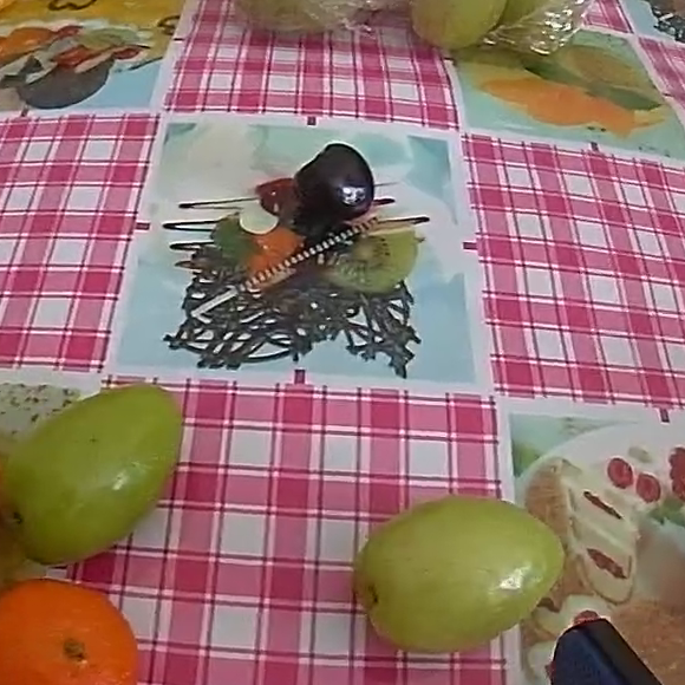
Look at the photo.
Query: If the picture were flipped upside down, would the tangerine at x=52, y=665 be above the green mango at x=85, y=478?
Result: yes
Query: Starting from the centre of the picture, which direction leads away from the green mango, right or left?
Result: right
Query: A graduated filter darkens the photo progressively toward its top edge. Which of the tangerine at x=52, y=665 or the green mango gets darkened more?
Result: the green mango
